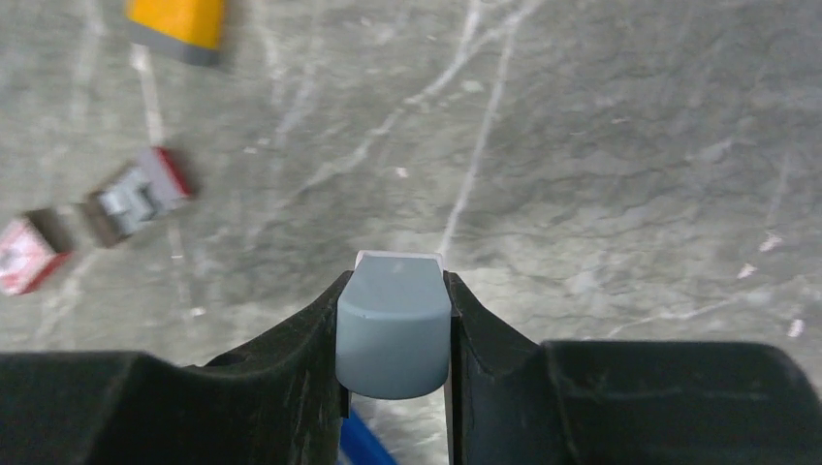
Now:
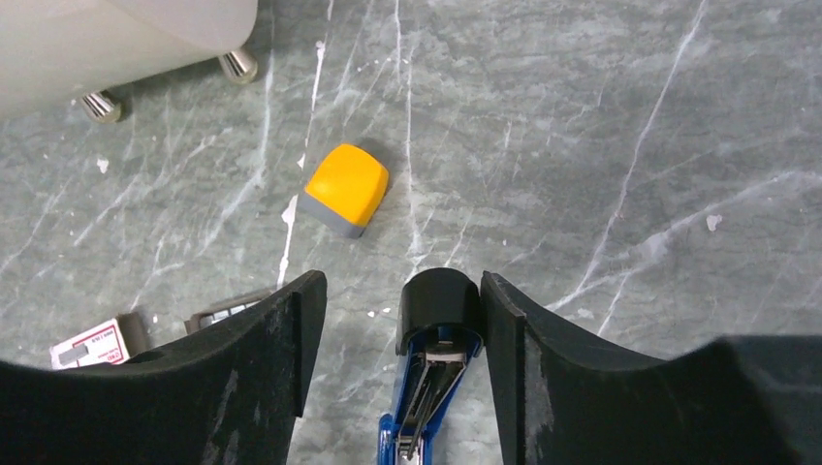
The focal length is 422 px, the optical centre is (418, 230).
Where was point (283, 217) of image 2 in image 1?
[135, 65]
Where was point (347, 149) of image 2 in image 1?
out of view
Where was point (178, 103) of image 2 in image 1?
out of view
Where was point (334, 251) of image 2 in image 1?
[195, 89]
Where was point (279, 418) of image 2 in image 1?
on the gripper
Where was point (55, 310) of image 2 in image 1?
out of view
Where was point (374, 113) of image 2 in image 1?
out of view
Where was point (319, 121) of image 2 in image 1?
out of view
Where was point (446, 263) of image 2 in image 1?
[308, 68]
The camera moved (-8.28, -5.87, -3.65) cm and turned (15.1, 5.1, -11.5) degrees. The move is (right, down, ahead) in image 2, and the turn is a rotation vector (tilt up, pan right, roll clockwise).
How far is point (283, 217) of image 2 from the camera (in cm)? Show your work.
In image 1: (135, 65)
Lens distortion: small
Without the rotation = (135, 65) rotated by (-15.1, -5.1, 11.5) degrees = (132, 123)
Shift in x = 132 − 283 = -151 px
Pixels from centre = 132 − 418 = -286 px
Depth = (focal length × move right − pixels from centre × move ahead) ÷ shift = (422 × (-8.28) − (-286) × (-3.65)) ÷ (-151) = (-3494.16 − 1043.9) ÷ (-151) = -4538.06 ÷ (-151) = 30.1 cm
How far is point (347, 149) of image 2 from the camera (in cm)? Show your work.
In image 1: out of view, so can't triangulate
Depth by eye ≈ 26.8 cm
